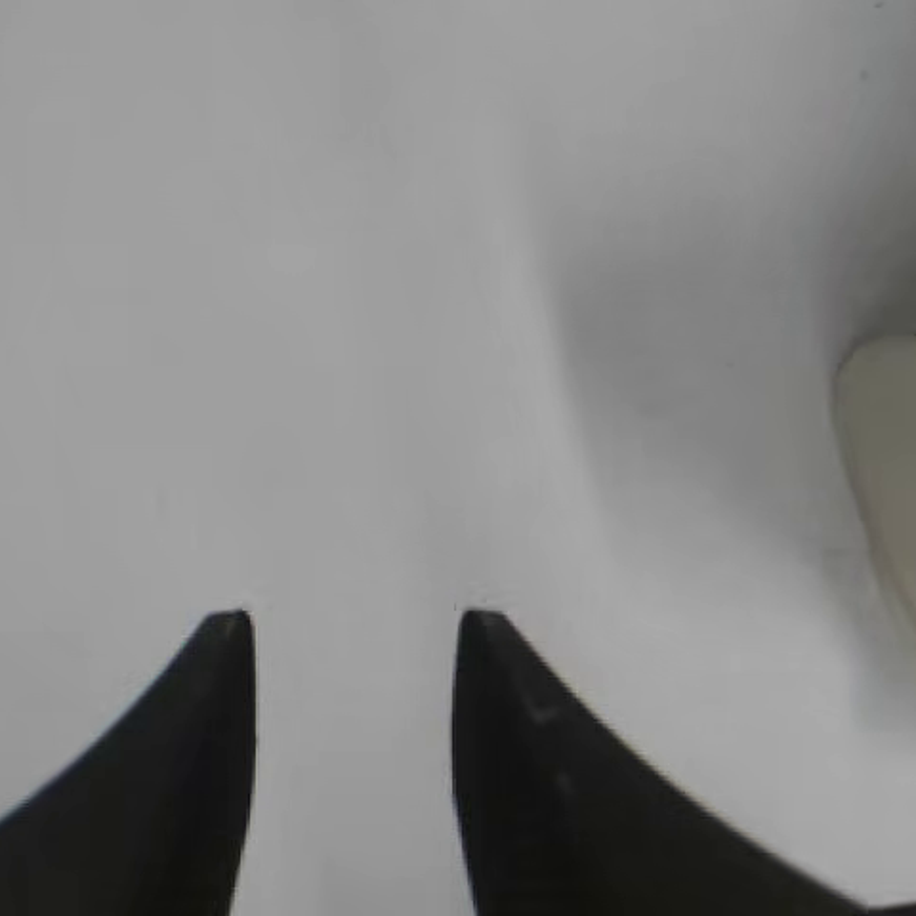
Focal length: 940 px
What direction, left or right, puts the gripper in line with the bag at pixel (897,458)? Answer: I'd say right.
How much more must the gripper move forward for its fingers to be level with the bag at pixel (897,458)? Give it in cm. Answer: About 21.8 cm along the axis.
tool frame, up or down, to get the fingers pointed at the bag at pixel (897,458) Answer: It's down.
